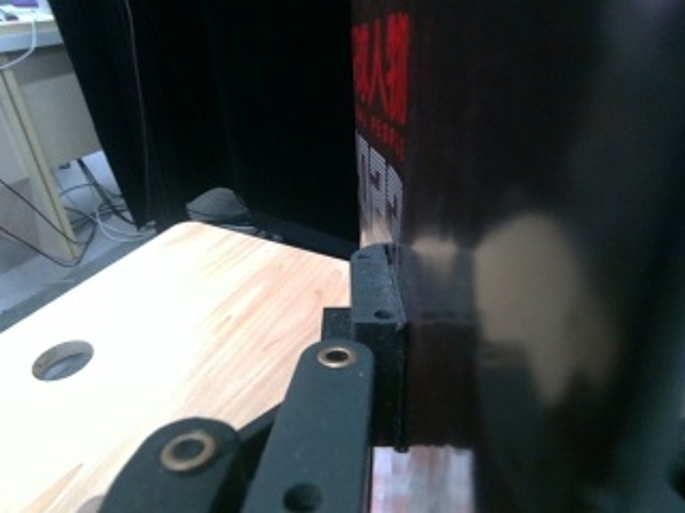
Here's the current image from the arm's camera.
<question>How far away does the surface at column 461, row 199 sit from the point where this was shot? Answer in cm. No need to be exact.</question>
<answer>Around 7 cm</answer>
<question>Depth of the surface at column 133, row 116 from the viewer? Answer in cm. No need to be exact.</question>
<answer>Around 137 cm</answer>
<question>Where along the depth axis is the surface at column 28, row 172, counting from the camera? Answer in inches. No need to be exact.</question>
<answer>Around 57 in</answer>
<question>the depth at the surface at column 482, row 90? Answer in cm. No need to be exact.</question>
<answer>Around 6 cm</answer>
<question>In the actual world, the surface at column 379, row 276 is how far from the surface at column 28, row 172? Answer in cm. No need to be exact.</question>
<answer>Around 167 cm</answer>
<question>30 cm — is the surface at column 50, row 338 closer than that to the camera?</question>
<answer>No</answer>
